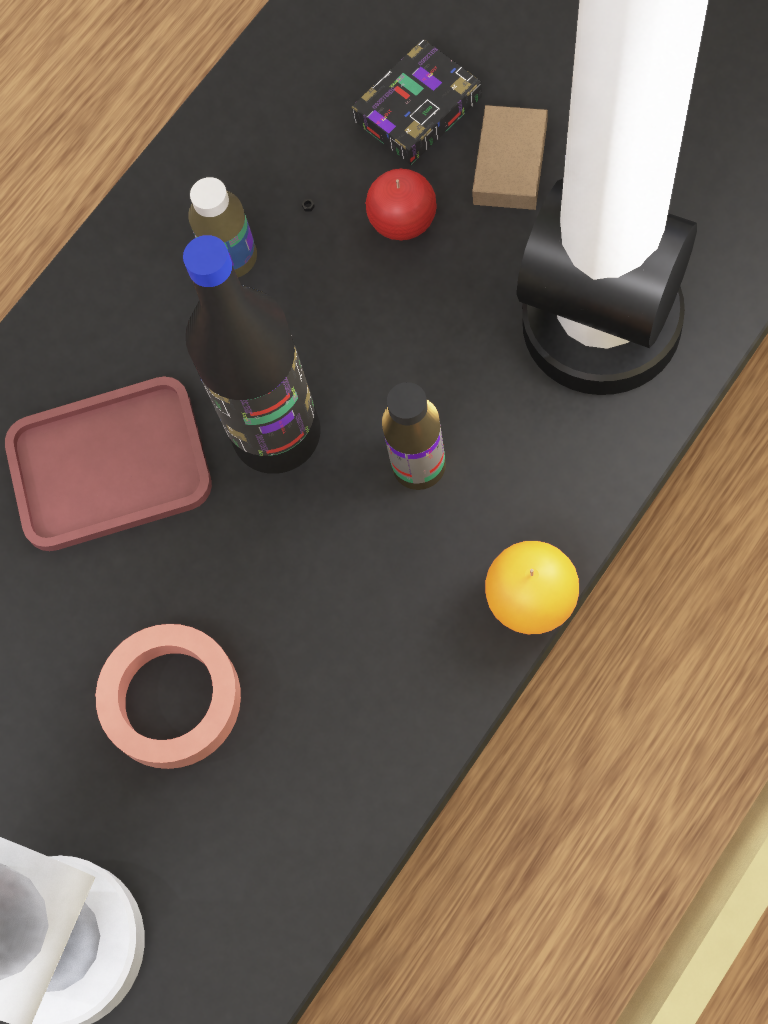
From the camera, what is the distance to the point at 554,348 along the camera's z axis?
4.237ft

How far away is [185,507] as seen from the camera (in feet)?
4.271

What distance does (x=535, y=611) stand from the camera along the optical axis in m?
1.192

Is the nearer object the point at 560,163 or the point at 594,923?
the point at 560,163

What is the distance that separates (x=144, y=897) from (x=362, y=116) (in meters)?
0.698

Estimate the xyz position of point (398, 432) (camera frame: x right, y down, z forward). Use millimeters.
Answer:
(11, -61, 1202)

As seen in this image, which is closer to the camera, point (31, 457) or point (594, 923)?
point (31, 457)

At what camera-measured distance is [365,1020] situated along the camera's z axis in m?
1.867

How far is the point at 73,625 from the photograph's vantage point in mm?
1284

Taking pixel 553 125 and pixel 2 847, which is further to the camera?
pixel 553 125

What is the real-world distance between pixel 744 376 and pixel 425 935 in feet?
2.770

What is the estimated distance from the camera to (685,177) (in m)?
1.375

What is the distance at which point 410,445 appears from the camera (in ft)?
3.970

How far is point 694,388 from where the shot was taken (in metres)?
1.305

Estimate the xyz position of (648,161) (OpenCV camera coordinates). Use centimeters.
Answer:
(17.9, -23.7, 106.4)

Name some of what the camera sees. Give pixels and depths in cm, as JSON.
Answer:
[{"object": "tray", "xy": [107, 464], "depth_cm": 132.8}]

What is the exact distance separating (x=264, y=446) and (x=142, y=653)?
7.52 inches

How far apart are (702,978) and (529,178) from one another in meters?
0.728
